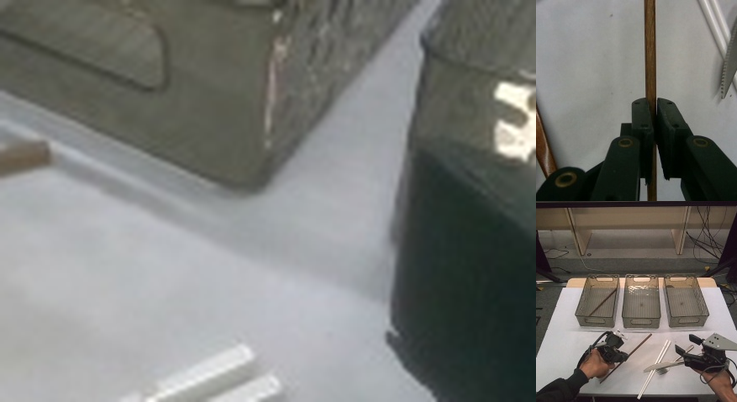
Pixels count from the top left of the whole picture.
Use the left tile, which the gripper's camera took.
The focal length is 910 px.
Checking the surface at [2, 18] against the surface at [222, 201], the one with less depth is the surface at [222, 201].
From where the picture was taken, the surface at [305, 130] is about 33.0 centimetres away.
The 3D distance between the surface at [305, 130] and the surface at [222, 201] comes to 4.2 centimetres.
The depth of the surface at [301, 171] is 32.4 centimetres.
